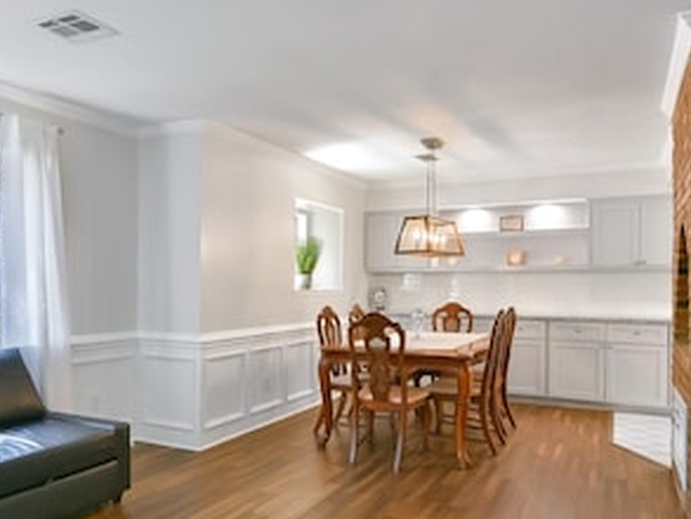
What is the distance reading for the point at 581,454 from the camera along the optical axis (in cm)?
467

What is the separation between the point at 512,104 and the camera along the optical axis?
14.3 feet

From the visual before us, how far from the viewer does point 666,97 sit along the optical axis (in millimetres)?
4244

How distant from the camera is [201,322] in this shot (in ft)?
15.1

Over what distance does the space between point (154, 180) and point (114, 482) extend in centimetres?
248

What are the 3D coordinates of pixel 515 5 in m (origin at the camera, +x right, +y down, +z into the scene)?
(0.73, -1.11, 2.84)

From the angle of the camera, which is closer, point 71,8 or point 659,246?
point 71,8

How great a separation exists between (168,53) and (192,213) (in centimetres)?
160

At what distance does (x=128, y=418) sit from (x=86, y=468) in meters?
1.57

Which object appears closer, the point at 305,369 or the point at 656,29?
the point at 656,29

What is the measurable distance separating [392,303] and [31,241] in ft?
15.5

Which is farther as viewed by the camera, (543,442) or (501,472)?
(543,442)

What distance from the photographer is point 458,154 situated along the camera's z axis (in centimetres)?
593

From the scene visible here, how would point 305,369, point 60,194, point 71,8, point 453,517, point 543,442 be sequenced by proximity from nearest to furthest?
1. point 71,8
2. point 453,517
3. point 60,194
4. point 543,442
5. point 305,369

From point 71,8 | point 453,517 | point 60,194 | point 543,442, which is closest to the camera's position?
point 71,8

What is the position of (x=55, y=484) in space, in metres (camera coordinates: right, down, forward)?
(-1.47, 1.13, 2.89)

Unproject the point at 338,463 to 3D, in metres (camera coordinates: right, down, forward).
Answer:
(-0.07, 1.44, 4.23)

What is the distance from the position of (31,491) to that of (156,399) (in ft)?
6.33

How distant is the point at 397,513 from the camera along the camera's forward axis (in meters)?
3.36

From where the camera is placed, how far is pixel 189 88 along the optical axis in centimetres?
387

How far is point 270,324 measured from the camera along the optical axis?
5.53 metres

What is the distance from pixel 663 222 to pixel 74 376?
5688 millimetres

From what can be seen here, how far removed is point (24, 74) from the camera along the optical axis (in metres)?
3.54
